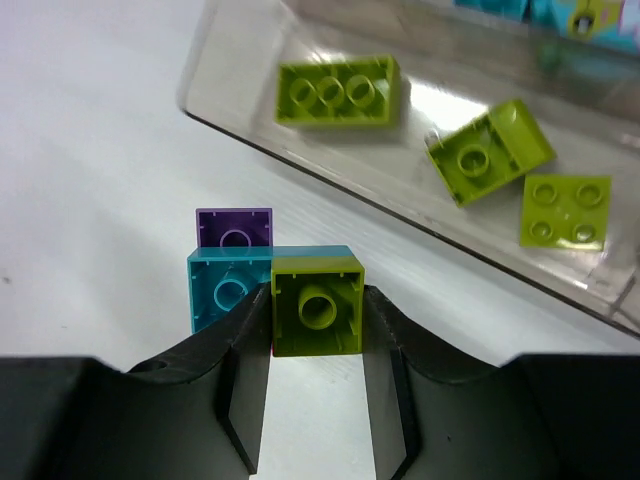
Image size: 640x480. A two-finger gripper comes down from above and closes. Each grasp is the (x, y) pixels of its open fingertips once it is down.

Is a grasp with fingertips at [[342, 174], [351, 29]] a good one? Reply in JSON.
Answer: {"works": true}

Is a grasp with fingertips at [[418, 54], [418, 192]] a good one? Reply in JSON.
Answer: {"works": false, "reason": "slips"}

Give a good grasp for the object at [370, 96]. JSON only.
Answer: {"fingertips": [[339, 152], [348, 52]]}

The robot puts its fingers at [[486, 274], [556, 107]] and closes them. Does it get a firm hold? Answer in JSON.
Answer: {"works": false, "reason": "slips"}

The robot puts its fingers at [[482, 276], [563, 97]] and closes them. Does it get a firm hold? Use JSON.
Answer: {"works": false, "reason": "slips"}

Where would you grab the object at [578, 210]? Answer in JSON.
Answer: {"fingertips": [[424, 195], [622, 179]]}

